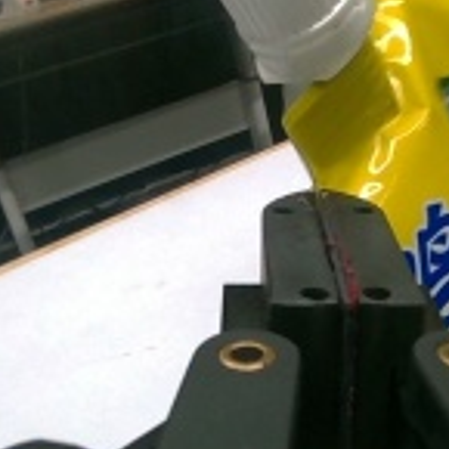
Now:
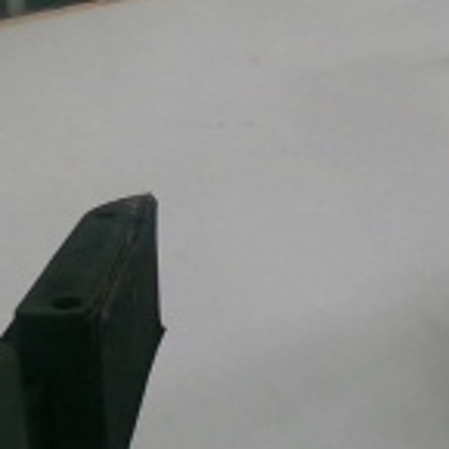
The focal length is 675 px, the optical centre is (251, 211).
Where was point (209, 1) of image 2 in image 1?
[129, 233]
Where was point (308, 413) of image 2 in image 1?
out of view
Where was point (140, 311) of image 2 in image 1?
on the gripper
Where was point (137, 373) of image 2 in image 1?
on the gripper
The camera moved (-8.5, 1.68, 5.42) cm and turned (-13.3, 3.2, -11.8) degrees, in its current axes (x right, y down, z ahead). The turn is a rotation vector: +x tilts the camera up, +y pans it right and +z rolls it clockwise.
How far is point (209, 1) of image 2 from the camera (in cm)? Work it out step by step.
Match in image 1: (129, 233)
Lens distortion: small
Without the rotation = (129, 233) rotated by (13.3, -3.2, 11.8) degrees = (101, 44)
Parallax in x = 101 - 209 = -108 px
Pixels from centre = 101 - 251 = -150 px
Depth = (focal length · move right - pixels from centre · move ahead) / parallax = (675 · (-8.5) - (-150) · 5.42) / (-108) = (-5737.5 - (-813)) / (-108) = -4924.5 / (-108) = 45.6 cm
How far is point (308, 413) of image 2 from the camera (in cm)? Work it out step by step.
Match in image 1: out of view, so can't triangulate
Depth by eye ≈ 20.6 cm
